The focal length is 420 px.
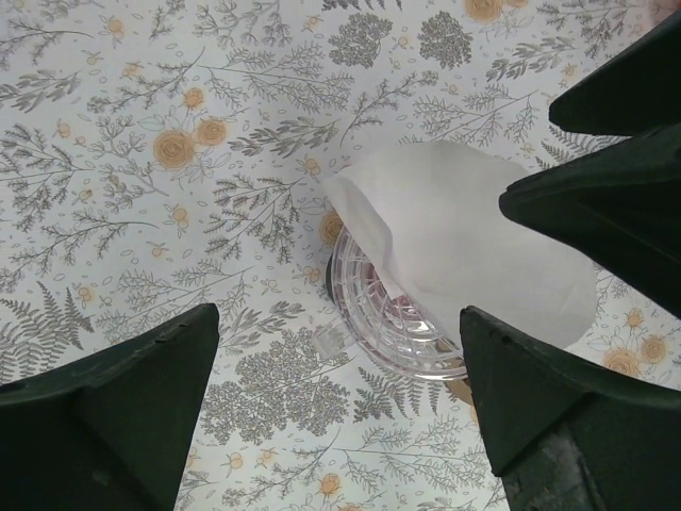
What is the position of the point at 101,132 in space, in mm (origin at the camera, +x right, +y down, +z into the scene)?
(-237, -125, 405)

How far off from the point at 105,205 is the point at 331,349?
0.261 metres

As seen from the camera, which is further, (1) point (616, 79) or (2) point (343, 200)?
(2) point (343, 200)

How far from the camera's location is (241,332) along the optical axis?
1.322ft

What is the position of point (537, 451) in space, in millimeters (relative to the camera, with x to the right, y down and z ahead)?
(43, 42, 89)

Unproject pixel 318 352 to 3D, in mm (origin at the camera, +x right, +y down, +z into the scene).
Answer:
(-23, 92, 407)

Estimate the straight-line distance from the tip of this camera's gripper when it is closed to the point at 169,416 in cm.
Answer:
6.4

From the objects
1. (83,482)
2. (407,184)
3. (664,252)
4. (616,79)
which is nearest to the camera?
(83,482)

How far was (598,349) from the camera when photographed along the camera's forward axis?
1.402 ft

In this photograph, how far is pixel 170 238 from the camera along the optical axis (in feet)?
1.324

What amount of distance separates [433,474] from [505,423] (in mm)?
349

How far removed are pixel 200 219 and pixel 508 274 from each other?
1.019ft

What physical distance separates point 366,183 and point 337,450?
31.5 centimetres

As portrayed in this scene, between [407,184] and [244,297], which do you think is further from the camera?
[244,297]

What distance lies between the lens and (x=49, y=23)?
0.408 m

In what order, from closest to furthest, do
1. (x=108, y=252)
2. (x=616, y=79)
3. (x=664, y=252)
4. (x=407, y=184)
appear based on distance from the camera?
(x=664, y=252)
(x=616, y=79)
(x=407, y=184)
(x=108, y=252)

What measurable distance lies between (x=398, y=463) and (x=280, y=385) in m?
0.139

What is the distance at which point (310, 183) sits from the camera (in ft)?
1.368

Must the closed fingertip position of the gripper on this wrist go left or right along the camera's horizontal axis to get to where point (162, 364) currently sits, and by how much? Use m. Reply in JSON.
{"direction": "left", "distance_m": 0.043}

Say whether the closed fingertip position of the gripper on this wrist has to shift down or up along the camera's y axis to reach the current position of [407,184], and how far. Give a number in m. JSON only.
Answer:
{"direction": "up", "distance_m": 0.052}

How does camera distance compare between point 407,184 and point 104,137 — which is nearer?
point 407,184

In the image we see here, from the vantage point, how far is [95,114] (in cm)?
40.6

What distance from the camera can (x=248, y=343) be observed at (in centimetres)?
40.3

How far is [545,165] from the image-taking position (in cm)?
43.5

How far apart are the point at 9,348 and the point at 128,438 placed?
40.6cm

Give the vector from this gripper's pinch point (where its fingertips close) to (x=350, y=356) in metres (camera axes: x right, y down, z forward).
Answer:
(0.010, 0.076, 0.260)

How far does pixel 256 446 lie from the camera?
398mm
